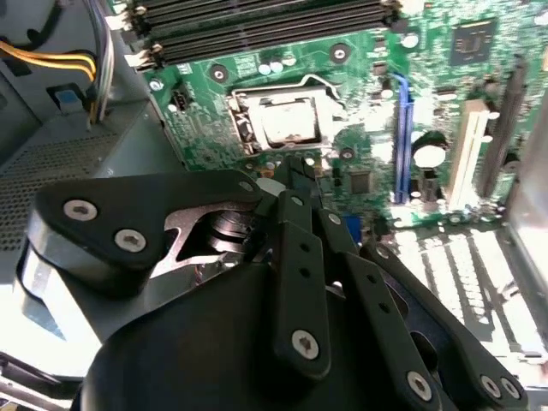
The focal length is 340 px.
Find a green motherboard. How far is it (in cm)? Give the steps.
Position in the image: (324, 98)
Edge pixels: (162, 113), (538, 113)
Size in pixels = 538 - 162 = 376 px
True size ~ 23.9 cm
Depth = focal length * true size / size in pixels = 340 * 23.9 / 376 = 21.6 cm
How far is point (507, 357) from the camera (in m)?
0.208
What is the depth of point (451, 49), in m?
0.183
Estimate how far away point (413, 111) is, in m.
0.206
